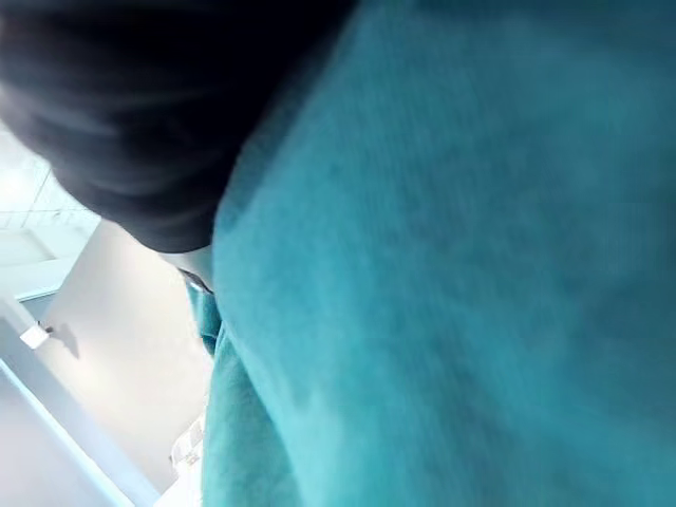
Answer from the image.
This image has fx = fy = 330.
Q1. How far away from the viewer does the point at x=663, y=240 sit? Round it.
A1. 6 centimeters

Q2. Let me know whether the point at x=316, y=371 is farther from the camera than 11 centimeters.
A2. No

Q3. What's the depth to the point at x=623, y=216? Round it.
A3. 7 centimeters

Q4. Determine the distance from the point at x=316, y=423 to the point at x=269, y=282. Round it.
A4. 4 centimeters

Q5. Distance of the point at x=417, y=462 from camera < 3 centimeters?
A5. No

Q6. For this image, determine the depth of the point at x=269, y=282. Round it.
A6. 7 centimeters

Q7. What is the distance between the camera and the point at x=241, y=247? Round it.
A7. 7 centimeters

